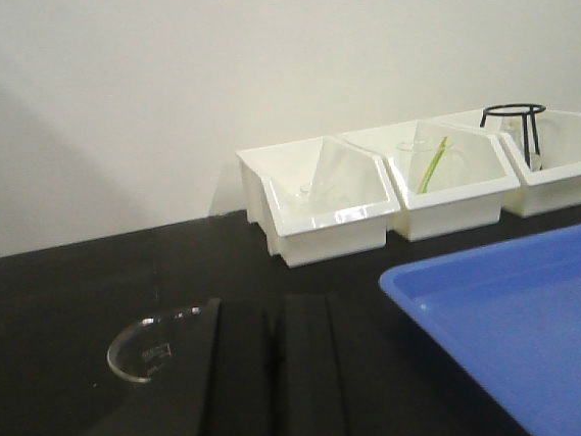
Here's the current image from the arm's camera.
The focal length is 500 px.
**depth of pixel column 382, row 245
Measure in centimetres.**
63.8 centimetres

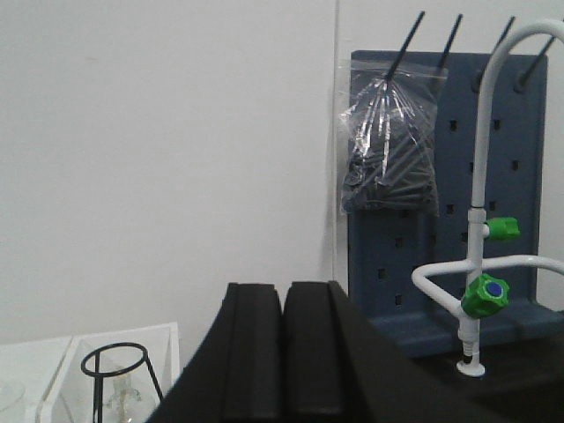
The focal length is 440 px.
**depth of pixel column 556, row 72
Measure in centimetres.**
85.6 centimetres

